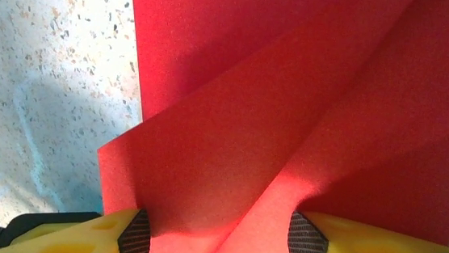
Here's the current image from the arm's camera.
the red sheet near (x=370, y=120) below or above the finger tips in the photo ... above
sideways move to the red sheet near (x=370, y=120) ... 3.3 cm to the right
